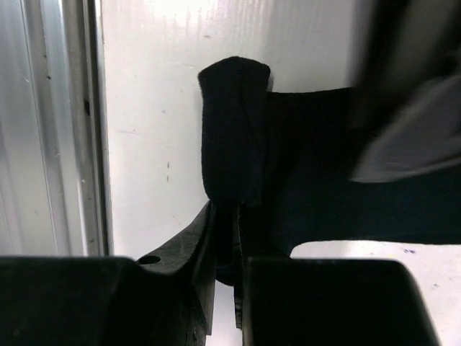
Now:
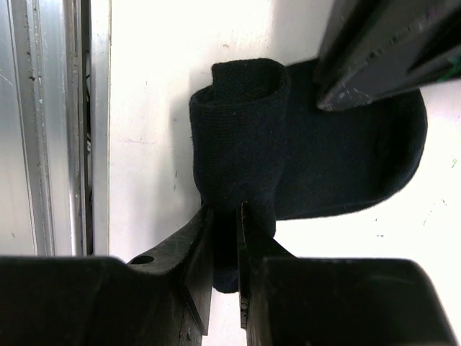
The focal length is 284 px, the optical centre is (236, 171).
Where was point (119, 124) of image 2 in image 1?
[114, 116]
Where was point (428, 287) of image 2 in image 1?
on the gripper
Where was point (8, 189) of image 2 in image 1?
[30, 172]
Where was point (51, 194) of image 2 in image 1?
[63, 179]
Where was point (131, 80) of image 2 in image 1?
[122, 75]
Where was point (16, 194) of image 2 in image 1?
[36, 177]
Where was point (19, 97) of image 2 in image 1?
[34, 93]
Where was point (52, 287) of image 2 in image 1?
on the gripper
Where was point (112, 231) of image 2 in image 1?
[115, 217]
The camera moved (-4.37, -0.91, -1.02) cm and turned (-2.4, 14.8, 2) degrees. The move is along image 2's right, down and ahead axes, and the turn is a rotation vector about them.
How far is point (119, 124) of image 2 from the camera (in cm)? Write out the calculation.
In image 1: (114, 116)
Lens distortion: small
With the camera's turn undone = (114, 116) rotated by (2.4, -14.8, -2) degrees = (9, 100)
Parallax in x = 9 − 119 = -110 px
Pixels from centre = 9 − 236 = -227 px
Depth = (focal length × move right − pixels from centre × move ahead) ÷ parallax = (284 × (-4.37) − (-227) × (-1.02)) ÷ (-110) = (-1241.08 − 231.54) ÷ (-110) = -1472.62 ÷ (-110) = 13.4 cm
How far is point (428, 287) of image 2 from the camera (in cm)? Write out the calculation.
In image 1: it moves with the camera, so can't triangulate
Estimated depth ≈ 3.1 cm
